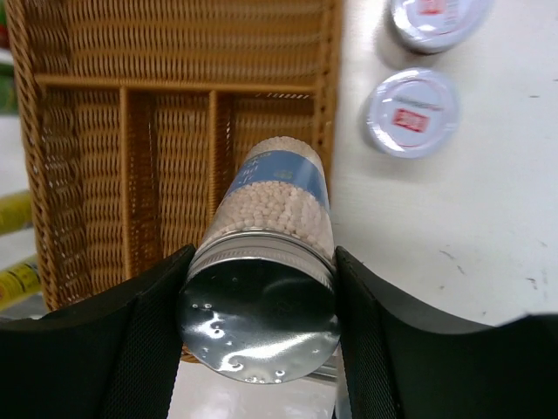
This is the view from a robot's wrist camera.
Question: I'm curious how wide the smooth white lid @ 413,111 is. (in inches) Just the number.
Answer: 2.4

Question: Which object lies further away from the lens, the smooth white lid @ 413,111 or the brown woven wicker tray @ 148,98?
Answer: brown woven wicker tray

